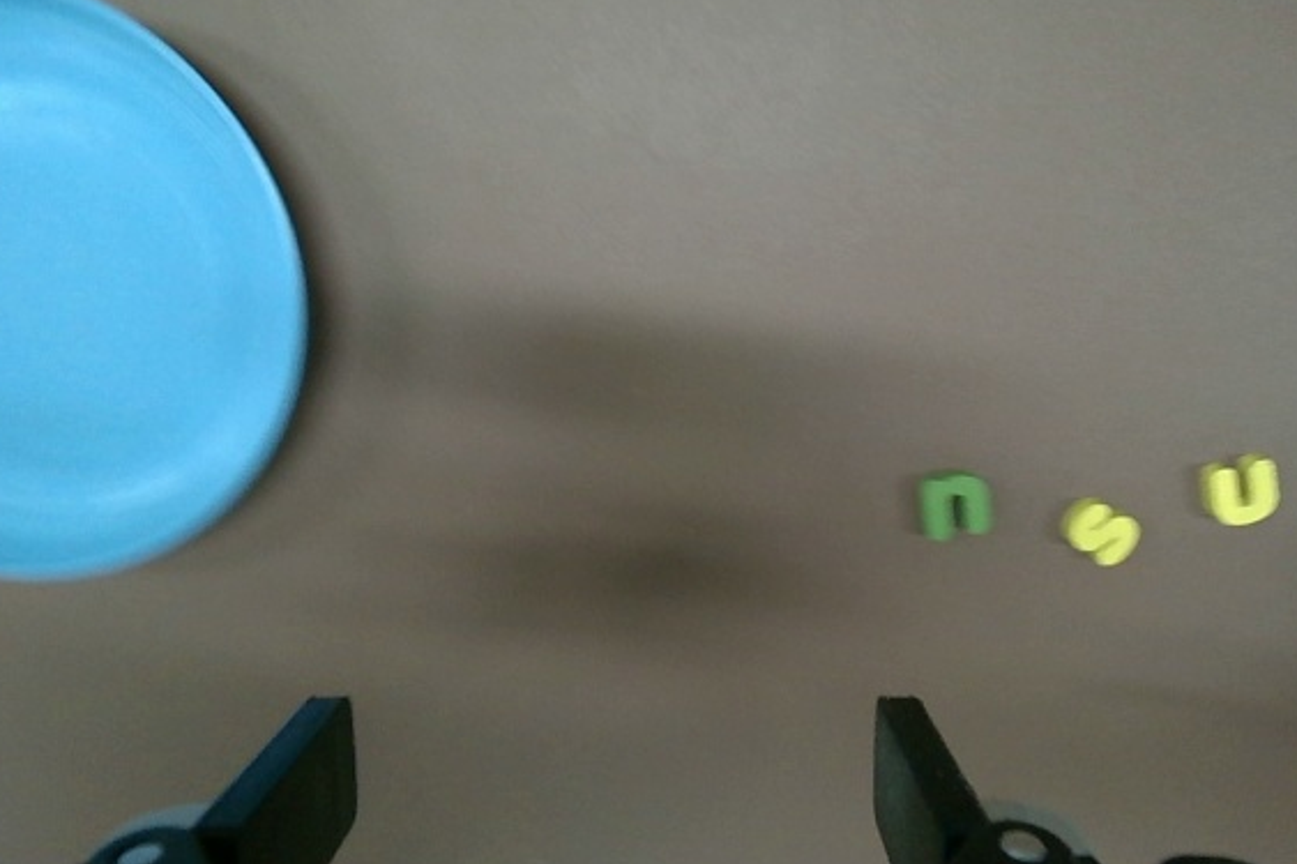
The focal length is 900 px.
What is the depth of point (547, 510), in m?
0.33
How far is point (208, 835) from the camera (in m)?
0.11
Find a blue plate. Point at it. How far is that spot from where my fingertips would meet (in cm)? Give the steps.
Where the fingertips would meet: pixel (616, 716), depth ≈ 16.4 cm
Blue plate: pixel (90, 277), depth ≈ 30.5 cm
Forward = object depth - fingertip depth = 30.5 - 16.4 = 14.1 cm
Right of the fingertips ≈ -19.0 cm
Down from the fingertips ≈ -9.7 cm
Distance = √(forward² + right² + down²) = √(14.1² + (-19.0)² + (-9.7)²) = 25.6 cm
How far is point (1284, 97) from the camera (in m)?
0.31
